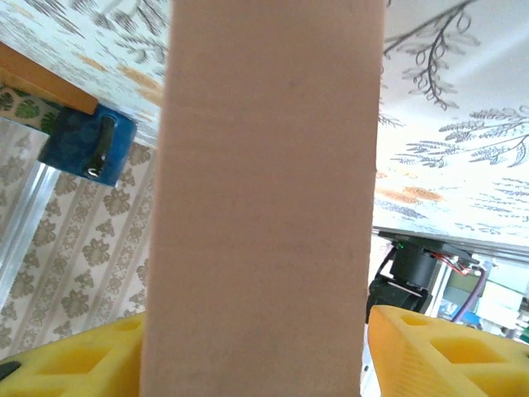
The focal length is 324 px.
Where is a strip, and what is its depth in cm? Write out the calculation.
Pixel: (264, 190)
Opposite edges: (155, 190), (372, 206)
Apparent size = √((372 − 155)² + (206 − 190)²) = 218 px
Actual size ≈ 3.8 cm
Distance = focal length × actual size ÷ apparent size = 324 × 3.8 ÷ 218 = 5.6 cm
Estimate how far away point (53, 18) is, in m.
0.16
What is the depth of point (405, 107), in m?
0.11
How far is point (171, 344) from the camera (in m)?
0.06
